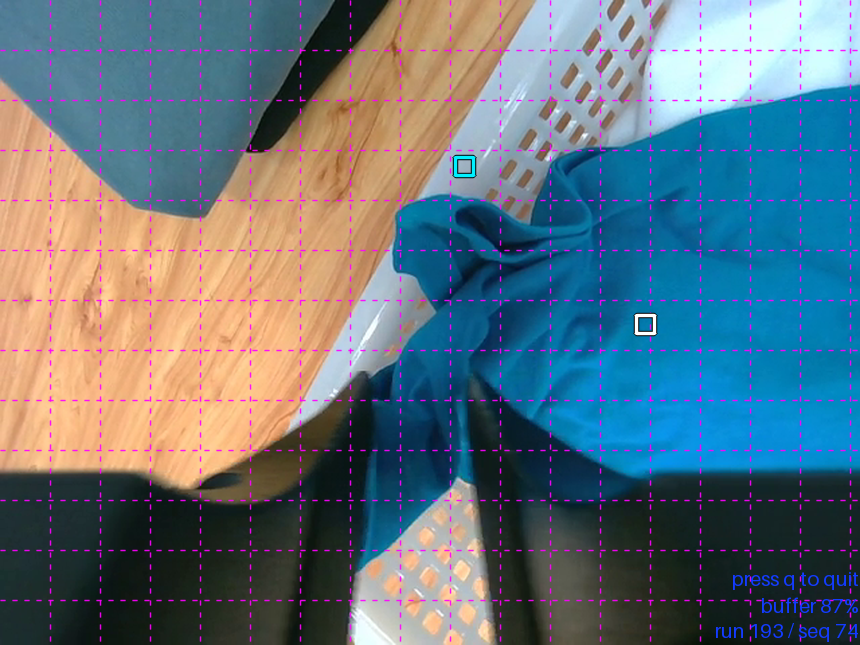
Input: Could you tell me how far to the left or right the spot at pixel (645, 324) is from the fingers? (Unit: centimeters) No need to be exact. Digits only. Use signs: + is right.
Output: 8
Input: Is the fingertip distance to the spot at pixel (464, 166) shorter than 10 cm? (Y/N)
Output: Y
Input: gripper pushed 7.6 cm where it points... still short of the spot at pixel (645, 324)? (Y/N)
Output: N
